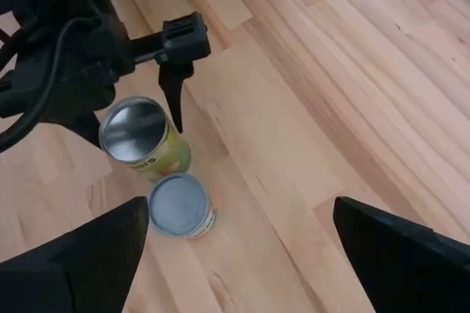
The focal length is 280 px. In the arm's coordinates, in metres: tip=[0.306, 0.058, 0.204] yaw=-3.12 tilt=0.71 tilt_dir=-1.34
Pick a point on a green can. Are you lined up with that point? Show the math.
Green can: at (141, 134)
Spot straight below the gripper: (262, 239)
Gap right in the picture ≈ -0.106 m
Gap up in the picture ≈ 0.090 m
Picture right, in the arm's axes = (cos(yaw), sin(yaw)) = (cos(-3.12), sin(-3.12)) = (-1.000, -0.022)
Picture up, in the arm's axes = (-sin(yaw), cos(yaw)) = (0.022, -1.000)
Move = gap right × picture right + gap up × picture up = -0.106 × (-1.000, -0.022) + 0.090 × (0.022, -1.000) = (0.108, -0.088) m
Goal = tip + move = (0.306, 0.058) + (0.108, -0.088) = (0.414, -0.030) m
Length of the move = √(0.108² + (-0.088)²) = 0.139 m
Lined up (within 0.02 m)? 0.139 ≥ 0.02, so no
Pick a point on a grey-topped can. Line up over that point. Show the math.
Grey-topped can: at (179, 206)
Spot straight below the gripper: (262, 239)
Gap right in the picture ≈ -0.078 m
Gap up in the picture ≈ 0.029 m
Picture right, in the arm's axes = (cos(yaw), sin(yaw)) = (cos(-3.12), sin(-3.12)) = (-1.000, -0.022)
Picture up, in the arm's axes = (-sin(yaw), cos(yaw)) = (0.022, -1.000)
Move = gap right × picture right + gap up × picture up = -0.078 × (-1.000, -0.022) + 0.029 × (0.022, -1.000) = (0.079, -0.027) m
Goal = tip + move = (0.306, 0.058) + (0.079, -0.027) = (0.385, 0.031) m
Length of the move = √(0.079² + (-0.027)²) = 0.083 m
Already lined up (within 0.02 m)? 0.083 ≥ 0.02, so no
